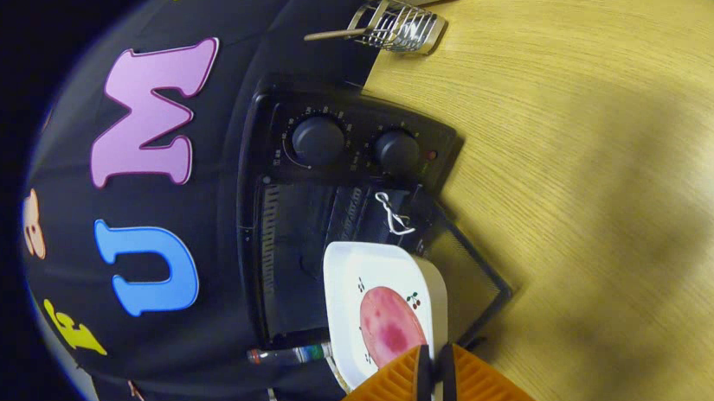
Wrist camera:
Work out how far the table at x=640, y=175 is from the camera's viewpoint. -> Approximately 11.6 cm
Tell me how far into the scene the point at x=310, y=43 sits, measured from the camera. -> Approximately 52.4 cm
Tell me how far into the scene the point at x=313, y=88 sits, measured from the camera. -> Approximately 20.4 cm
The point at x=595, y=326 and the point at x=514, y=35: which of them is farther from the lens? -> The point at x=514, y=35
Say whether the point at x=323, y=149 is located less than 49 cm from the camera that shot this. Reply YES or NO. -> YES
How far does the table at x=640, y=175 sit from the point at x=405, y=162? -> Approximately 18.4 cm
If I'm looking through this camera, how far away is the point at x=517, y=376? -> Approximately 19.0 cm
